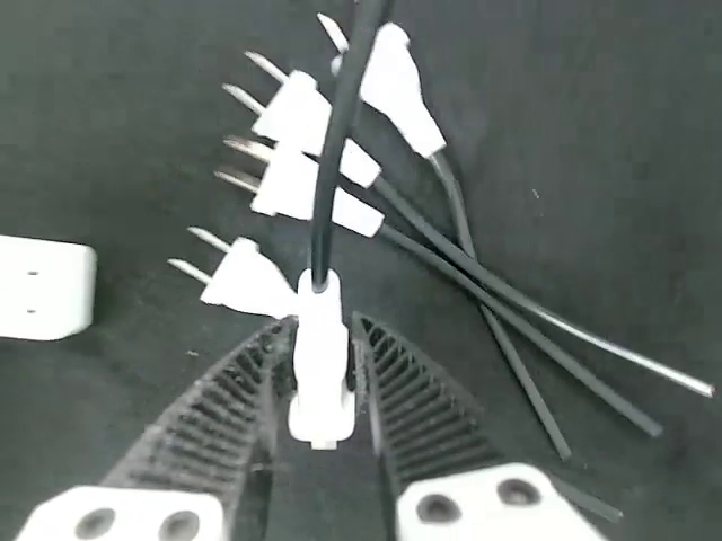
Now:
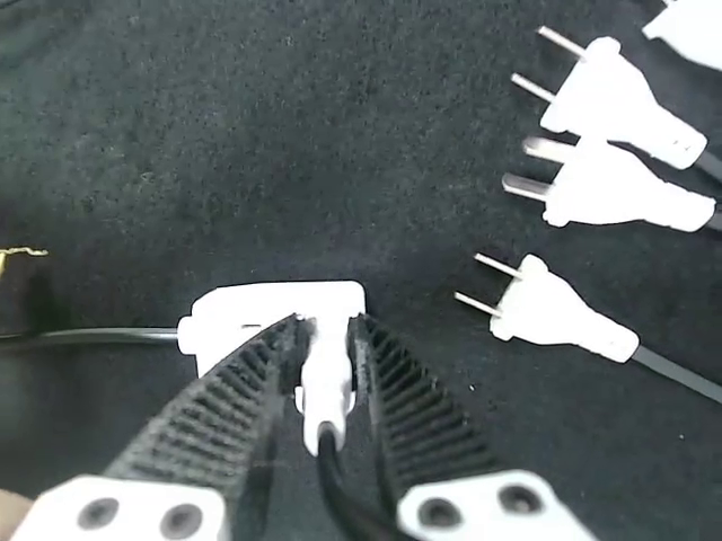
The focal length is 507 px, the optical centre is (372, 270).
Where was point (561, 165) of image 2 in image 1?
[265, 164]
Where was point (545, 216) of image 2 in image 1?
[253, 205]
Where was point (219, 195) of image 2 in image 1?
out of view
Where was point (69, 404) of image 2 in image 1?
out of view
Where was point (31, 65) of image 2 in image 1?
out of view
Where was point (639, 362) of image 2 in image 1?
hidden
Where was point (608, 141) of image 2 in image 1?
[303, 152]
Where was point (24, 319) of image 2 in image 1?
out of view
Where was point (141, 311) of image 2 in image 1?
out of view
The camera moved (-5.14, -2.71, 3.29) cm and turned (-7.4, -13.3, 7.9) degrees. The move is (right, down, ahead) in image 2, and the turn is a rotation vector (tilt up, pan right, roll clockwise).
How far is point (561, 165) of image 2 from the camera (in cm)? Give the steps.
In image 1: (265, 164)
Lens distortion: small
Without the rotation = (265, 164) rotated by (7.4, 13.3, -7.9) degrees = (364, 105)
Parallax in x = 364 - 561 = -197 px
Pixels from centre = 364 - 372 = -8 px
Depth = (focal length * move right - pixels from centre * move ahead) / parallax = (507 * (-5.14) - (-8) * 3.29) / (-197) = (-2605.98 - (-26.32)) / (-197) = -2579.66 / (-197) = 13.1 cm
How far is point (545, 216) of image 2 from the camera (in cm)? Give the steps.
In image 1: (253, 205)
Lens distortion: small
Without the rotation = (253, 205) rotated by (7.4, 13.3, -7.9) degrees = (359, 149)
Parallax in x = 359 - 545 = -186 px
Pixels from centre = 359 - 372 = -13 px
Depth = (focal length * move right - pixels from centre * move ahead) / parallax = (507 * (-5.14) - (-13) * 3.29) / (-186) = (-2605.98 - (-42.77)) / (-186) = -2563.21 / (-186) = 13.8 cm
